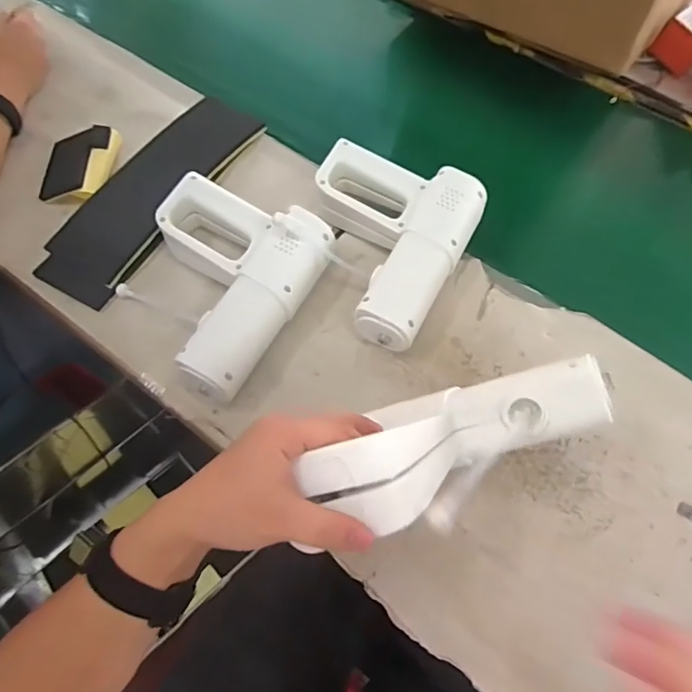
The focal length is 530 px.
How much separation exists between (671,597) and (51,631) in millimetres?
480

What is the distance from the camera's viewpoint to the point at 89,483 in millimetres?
1044

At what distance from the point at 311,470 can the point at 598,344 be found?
0.373 m

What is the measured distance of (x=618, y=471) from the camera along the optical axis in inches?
19.60

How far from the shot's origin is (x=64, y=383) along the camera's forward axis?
132.9 centimetres

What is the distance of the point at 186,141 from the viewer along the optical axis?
2.314ft

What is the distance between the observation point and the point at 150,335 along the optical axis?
569 mm

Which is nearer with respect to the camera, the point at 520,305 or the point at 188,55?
the point at 520,305

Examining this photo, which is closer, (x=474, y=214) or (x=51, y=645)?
(x=51, y=645)

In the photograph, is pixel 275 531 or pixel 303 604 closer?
pixel 275 531

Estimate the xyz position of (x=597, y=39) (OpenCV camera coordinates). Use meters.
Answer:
(0.335, -0.409, 0.702)

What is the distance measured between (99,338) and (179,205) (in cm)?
16.7

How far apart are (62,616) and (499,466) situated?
369 millimetres

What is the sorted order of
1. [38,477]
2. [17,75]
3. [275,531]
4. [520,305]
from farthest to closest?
[38,477] → [17,75] → [520,305] → [275,531]

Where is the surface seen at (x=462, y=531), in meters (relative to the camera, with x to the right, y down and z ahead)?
(0.103, 0.165, 0.467)

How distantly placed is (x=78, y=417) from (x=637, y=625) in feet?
2.769

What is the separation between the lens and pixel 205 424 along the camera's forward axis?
518mm

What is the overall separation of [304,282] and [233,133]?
1.116ft

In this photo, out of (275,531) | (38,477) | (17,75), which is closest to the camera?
(275,531)

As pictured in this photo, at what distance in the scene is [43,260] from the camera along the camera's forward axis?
596 mm

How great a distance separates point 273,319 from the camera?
52.0 centimetres

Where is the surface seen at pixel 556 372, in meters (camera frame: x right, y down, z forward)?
(0.154, 0.019, 0.387)

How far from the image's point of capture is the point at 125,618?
0.327 metres
